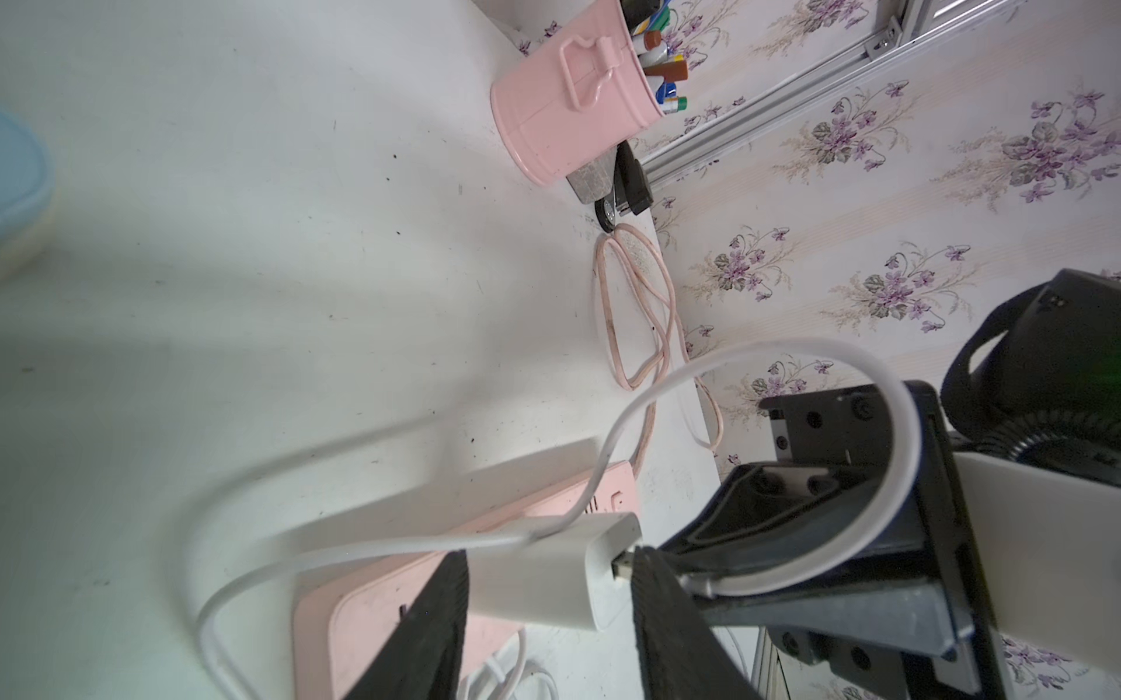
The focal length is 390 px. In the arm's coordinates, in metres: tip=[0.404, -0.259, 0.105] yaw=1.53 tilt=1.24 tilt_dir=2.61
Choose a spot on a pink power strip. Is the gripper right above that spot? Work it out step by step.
Pink power strip: at (344, 620)
Going straight down, the gripper lands at: (386, 572)
Gap right in the image ≈ -0.012 m
Gap up in the image ≈ -0.012 m
Image right, in the arm's axes = (cos(yaw), sin(yaw)) = (cos(1.53), sin(1.53)) = (0.041, 0.999)
Image up, in the arm's axes = (-sin(yaw), cos(yaw)) = (-0.999, 0.041)
Move = gap right * image right + gap up * image up = -0.012 * (0.041, 0.999) + (-0.012) * (-0.999, 0.041) = (0.011, -0.012) m
New position = tip + move = (0.404, -0.259) + (0.011, -0.012) = (0.415, -0.271) m
Length of the move = sqrt(0.011^2 + (-0.012)^2) = 0.016 m
Lined up (within 0.02 m)? 0.016 < 0.02, so yes
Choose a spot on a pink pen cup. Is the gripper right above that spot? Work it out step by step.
Pink pen cup: at (574, 100)
Going straight down, the gripper lands at: (386, 572)
Gap right in the image ≈ 0.055 m
Gap up in the image ≈ 0.278 m
Image right, in the arm's axes = (cos(yaw), sin(yaw)) = (cos(1.53), sin(1.53)) = (0.041, 0.999)
Image up, in the arm's axes = (-sin(yaw), cos(yaw)) = (-0.999, 0.041)
Move = gap right * image right + gap up * image up = 0.055 * (0.041, 0.999) + 0.278 * (-0.999, 0.041) = (-0.275, 0.066) m
New position = tip + move = (0.404, -0.259) + (-0.275, 0.066) = (0.129, -0.193) m
Length of the move = sqrt((-0.275)^2 + 0.066^2) = 0.283 m
Lined up (within 0.02 m)? 0.283 >= 0.02, so no
